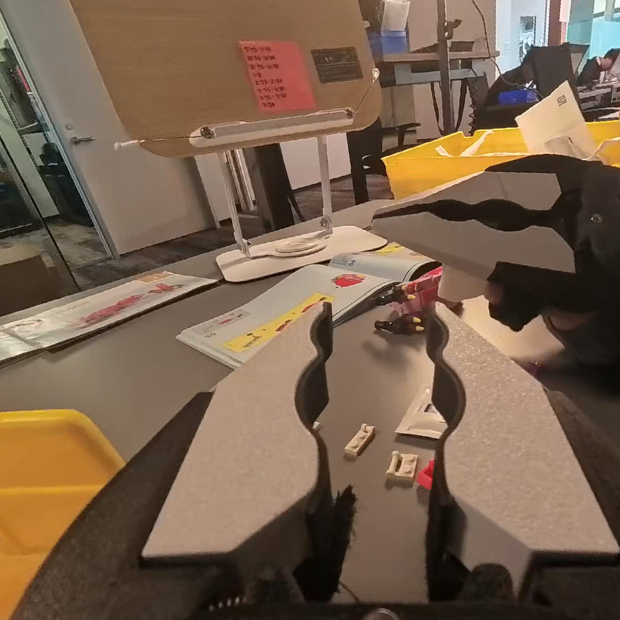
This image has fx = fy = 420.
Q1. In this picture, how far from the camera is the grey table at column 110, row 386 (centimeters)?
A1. Close to 36.7 centimeters.

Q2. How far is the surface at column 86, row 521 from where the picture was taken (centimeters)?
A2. 7.2 centimeters from the camera.

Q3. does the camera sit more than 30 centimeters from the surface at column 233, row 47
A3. Yes.

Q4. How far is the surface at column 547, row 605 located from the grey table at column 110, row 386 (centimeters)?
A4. It comes to 36.7 centimeters.

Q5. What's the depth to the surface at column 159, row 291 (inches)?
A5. Estimated at 22.2 inches.

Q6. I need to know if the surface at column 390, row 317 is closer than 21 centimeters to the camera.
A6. No.

